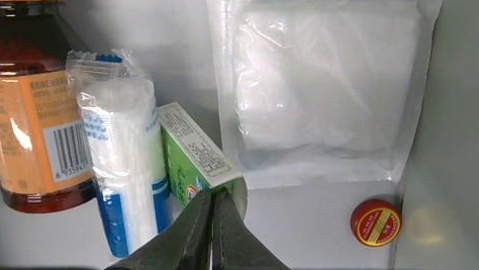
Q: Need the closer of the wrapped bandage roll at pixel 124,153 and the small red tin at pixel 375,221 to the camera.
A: the wrapped bandage roll
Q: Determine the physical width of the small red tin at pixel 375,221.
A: 2.6 centimeters
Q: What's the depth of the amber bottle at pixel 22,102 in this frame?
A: 14.3 centimeters
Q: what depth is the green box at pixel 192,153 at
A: 15.2 centimeters
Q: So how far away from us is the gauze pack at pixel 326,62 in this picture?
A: 15.9 centimeters
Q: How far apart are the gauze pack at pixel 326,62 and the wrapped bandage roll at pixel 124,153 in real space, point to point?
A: 8.9 centimeters
